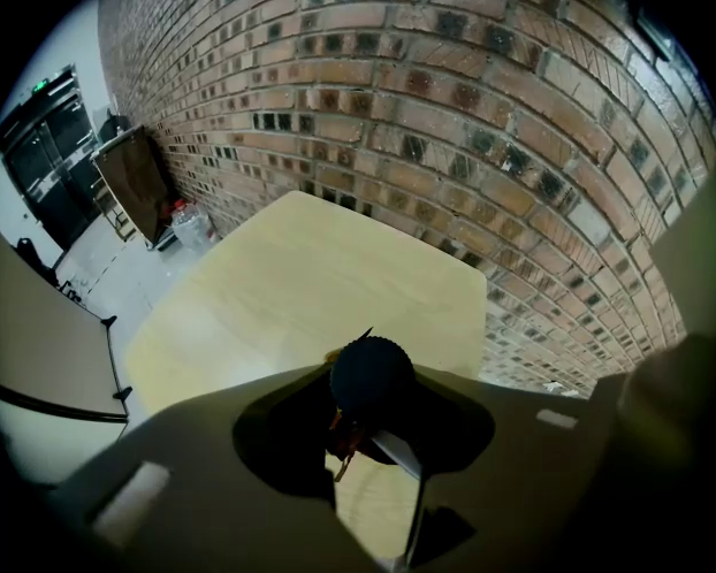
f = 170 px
[INFO] camera-to-point <340, 216> distance: 42.7 cm
[INFO] est. distance point <450, 226> to point <342, 295>: 28.9 cm
[INFO] deeper object, point <446, 188> vs point <324, 169>: point <324, 169>
[INFO] farther target (point <456, 223>, point <515, 208>): point <456, 223>
[INFO] point <450, 226> distance from lens: 35.6 cm
[INFO] point <342, 295> depth value: 31.0 cm
[INFO] Euclidean distance point <456, 223> to point <324, 169>: 35.3 cm
